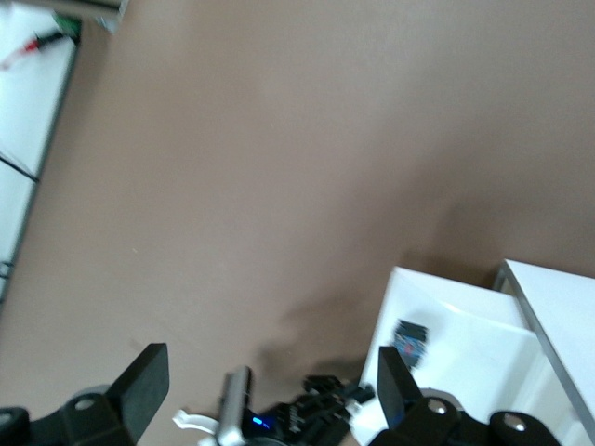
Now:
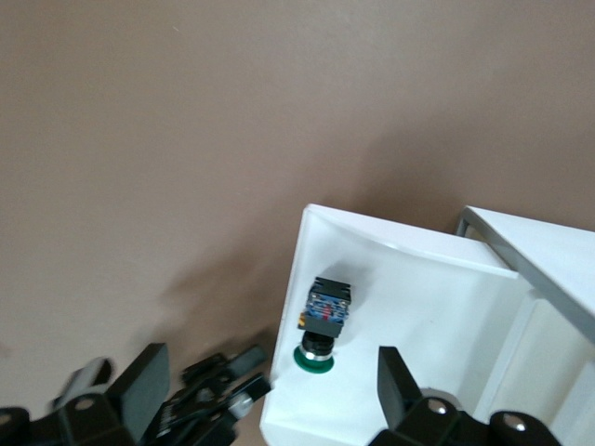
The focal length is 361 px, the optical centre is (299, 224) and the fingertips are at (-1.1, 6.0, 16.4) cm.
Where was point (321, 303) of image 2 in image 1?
[403, 341]
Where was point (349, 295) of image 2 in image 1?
[424, 336]
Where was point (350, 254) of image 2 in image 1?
[426, 305]
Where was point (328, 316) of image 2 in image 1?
[409, 351]
